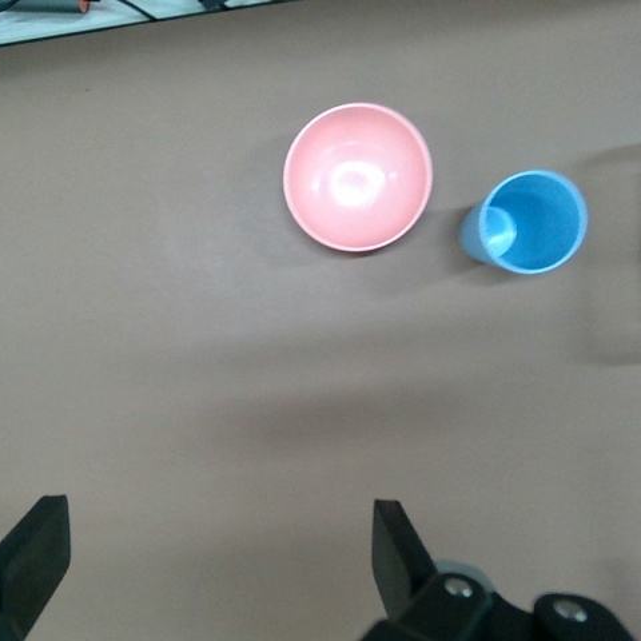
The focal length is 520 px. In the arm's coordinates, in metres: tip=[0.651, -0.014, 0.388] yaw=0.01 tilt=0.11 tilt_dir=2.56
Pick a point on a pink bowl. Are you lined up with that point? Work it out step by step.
Pink bowl: pixel (358, 163)
Spot straight below the gripper: (280, 358)
Offset right in the picture ≈ 0.081 m
Offset up in the picture ≈ 0.198 m
Picture right, in the arm's axes = (cos(yaw), sin(yaw)) = (cos(0.01), sin(0.01)) = (1.000, 0.010)
Picture up, in the arm's axes = (-sin(yaw), cos(yaw)) = (-0.010, 1.000)
Move = offset right × picture right + offset up × picture up = 0.081 × (1.000, 0.010) + 0.198 × (-0.010, 1.000) = (0.079, 0.199) m
Goal = tip + move = (0.651, -0.014) + (0.079, 0.199) = (0.730, 0.185) m
Length of the move = √(0.079² + 0.199²) = 0.214 m
Lined up (within 0.02 m)? 0.214 ≥ 0.02, so no
